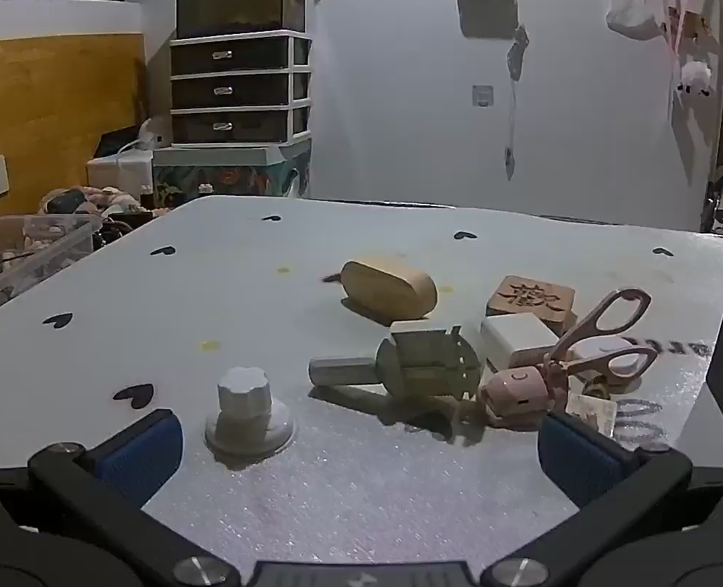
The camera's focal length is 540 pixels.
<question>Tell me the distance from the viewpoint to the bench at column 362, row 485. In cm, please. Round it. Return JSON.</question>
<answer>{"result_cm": 27}</answer>
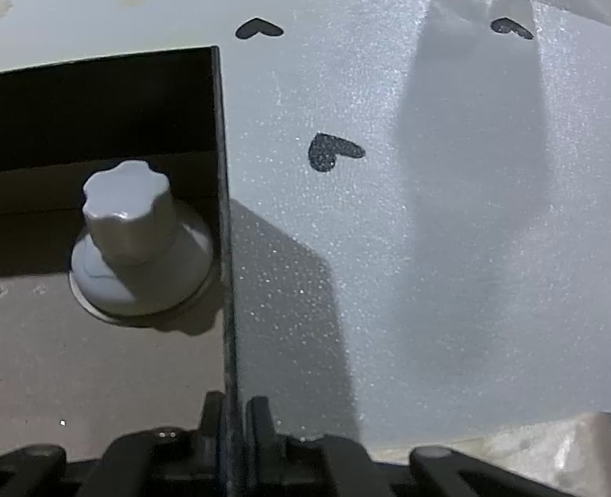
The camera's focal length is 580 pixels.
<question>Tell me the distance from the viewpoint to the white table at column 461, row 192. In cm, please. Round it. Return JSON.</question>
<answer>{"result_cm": 24}</answer>
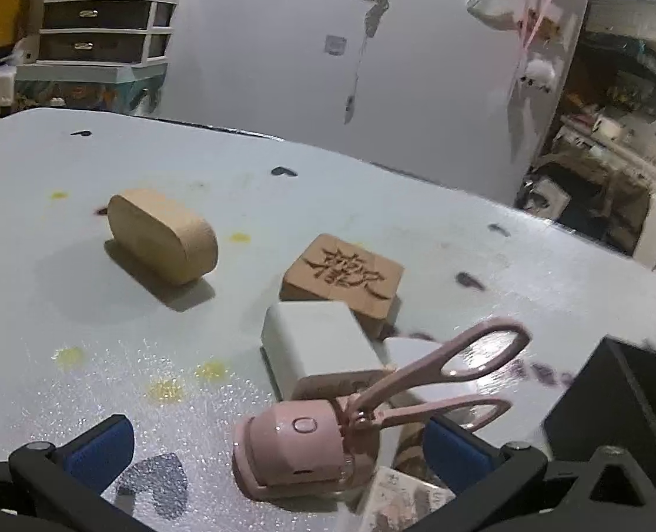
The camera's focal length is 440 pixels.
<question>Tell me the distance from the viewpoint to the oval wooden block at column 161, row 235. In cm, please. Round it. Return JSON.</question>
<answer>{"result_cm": 24}</answer>
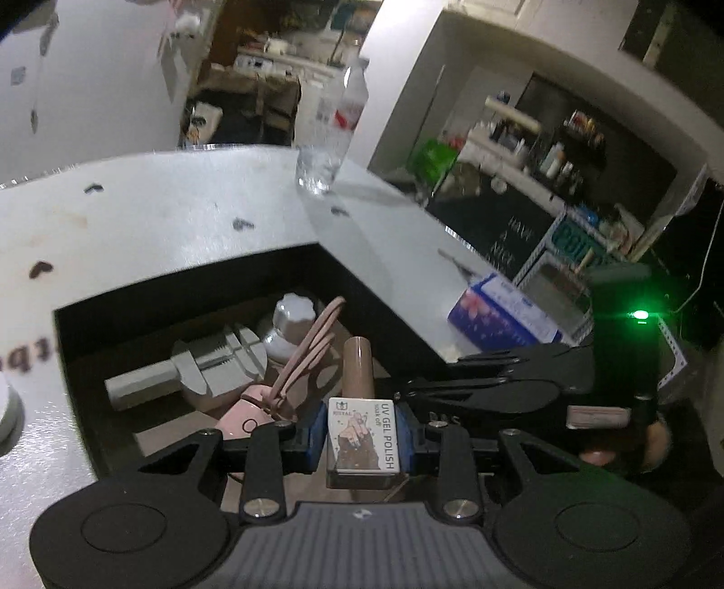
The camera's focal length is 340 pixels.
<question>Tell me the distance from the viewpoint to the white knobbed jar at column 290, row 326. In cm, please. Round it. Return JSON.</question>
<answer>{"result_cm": 23}</answer>
